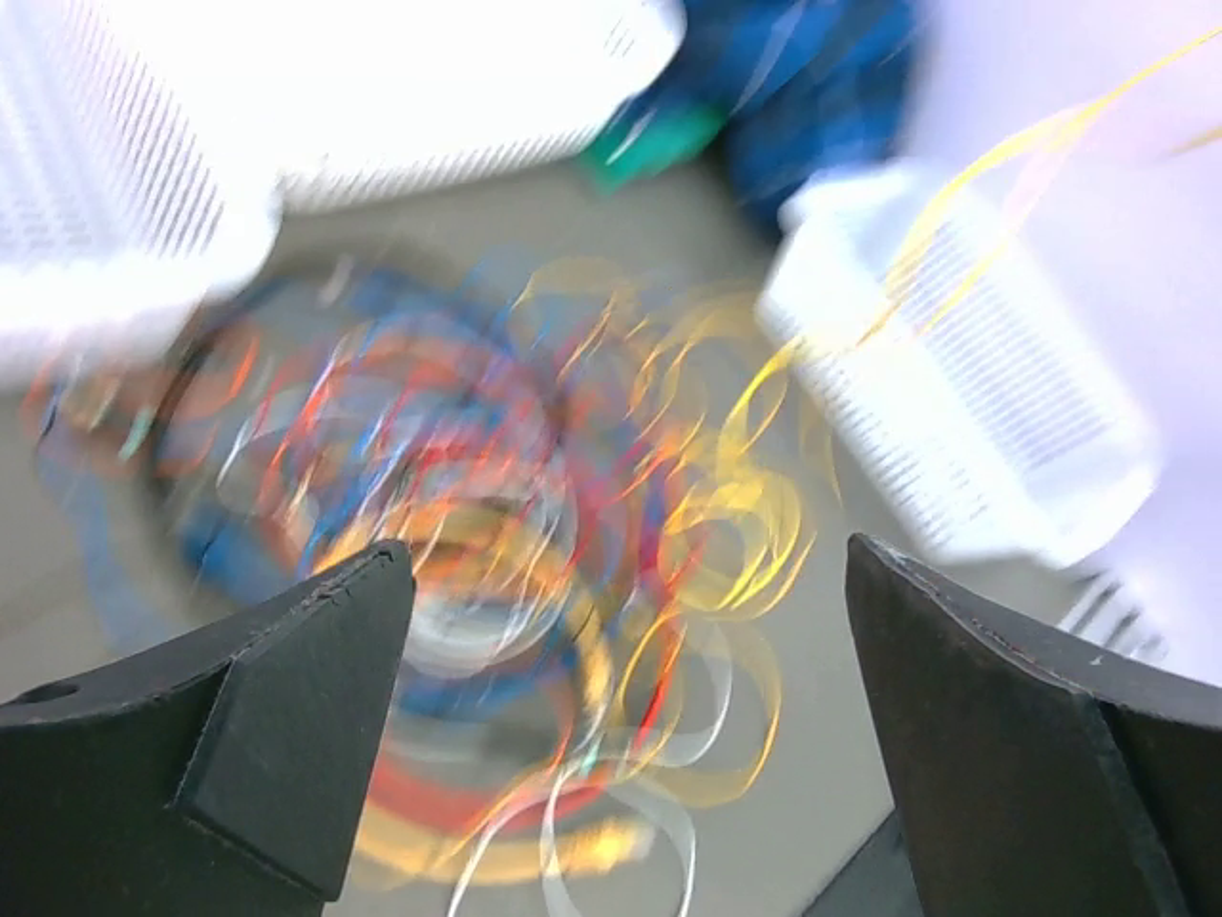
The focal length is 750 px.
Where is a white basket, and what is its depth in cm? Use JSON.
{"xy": [138, 214], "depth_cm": 39.4}
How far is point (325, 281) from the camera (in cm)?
46.2
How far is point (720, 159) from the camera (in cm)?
75.5
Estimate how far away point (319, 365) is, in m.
0.433
